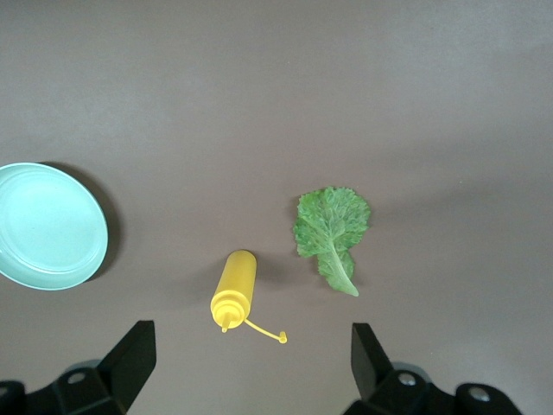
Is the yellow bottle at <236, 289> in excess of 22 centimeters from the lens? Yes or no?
yes
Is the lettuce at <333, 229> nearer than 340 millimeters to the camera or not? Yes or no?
no
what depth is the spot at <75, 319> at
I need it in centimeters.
around 55.8 centimeters
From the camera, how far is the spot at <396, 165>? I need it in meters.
around 0.492 meters
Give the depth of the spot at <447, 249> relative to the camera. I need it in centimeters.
around 52.8 centimeters
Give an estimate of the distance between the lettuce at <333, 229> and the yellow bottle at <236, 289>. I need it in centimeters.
around 17.4 centimeters
